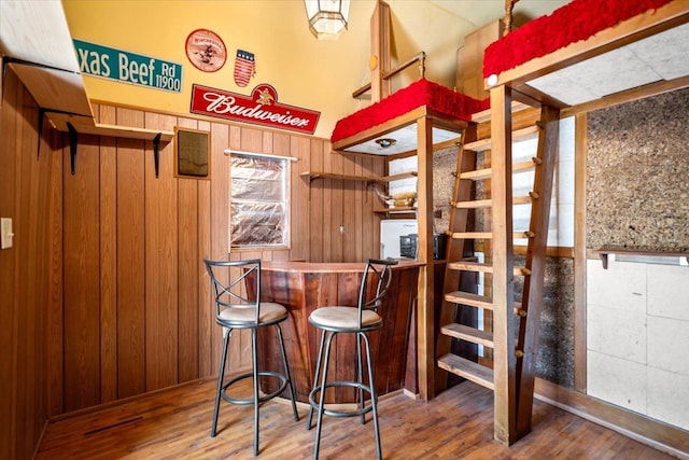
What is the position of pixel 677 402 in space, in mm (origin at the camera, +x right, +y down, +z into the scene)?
(1829, 945, 1884)

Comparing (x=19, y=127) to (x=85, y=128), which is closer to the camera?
(x=19, y=127)

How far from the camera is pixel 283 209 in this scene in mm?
3244

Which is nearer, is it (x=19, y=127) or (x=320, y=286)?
(x=19, y=127)

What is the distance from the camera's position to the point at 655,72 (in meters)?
1.77

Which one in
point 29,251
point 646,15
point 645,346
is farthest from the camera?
point 645,346

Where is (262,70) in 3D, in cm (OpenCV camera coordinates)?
(-68, -131, 282)

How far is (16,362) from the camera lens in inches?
57.9

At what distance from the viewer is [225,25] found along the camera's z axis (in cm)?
252

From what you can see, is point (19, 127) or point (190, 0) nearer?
point (19, 127)

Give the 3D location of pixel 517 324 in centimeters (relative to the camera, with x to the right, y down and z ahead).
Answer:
(110, 60, 218)

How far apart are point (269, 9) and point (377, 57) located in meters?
0.98

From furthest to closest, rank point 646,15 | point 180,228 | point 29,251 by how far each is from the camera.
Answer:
1. point 180,228
2. point 29,251
3. point 646,15

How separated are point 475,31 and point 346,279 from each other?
254 centimetres

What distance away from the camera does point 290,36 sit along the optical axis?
2.78 meters

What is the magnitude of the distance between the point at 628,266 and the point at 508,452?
4.25ft

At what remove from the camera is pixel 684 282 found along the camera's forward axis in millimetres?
1855

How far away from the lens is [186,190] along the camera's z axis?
2.70 metres

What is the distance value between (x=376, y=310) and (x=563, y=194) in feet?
4.98

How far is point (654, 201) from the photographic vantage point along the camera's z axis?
6.45 ft

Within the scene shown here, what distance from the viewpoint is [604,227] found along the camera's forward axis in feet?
7.09

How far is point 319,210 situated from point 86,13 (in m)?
2.18

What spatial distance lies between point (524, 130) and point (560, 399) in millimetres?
1842
